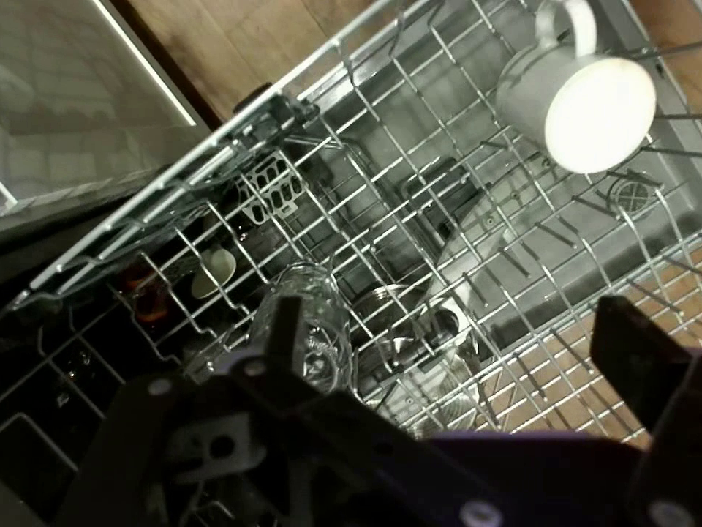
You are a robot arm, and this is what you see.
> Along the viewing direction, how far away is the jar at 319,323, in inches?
It's roughly 14.5 in from the lens.
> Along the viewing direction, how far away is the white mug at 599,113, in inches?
It's roughly 14.8 in from the lens.
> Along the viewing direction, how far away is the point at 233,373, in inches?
It's roughly 4.5 in from the lens.
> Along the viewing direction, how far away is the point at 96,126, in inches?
It's roughly 22.8 in from the lens.
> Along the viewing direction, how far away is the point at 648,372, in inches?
It's roughly 5.2 in from the lens.
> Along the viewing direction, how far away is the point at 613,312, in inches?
It's roughly 5.9 in from the lens.
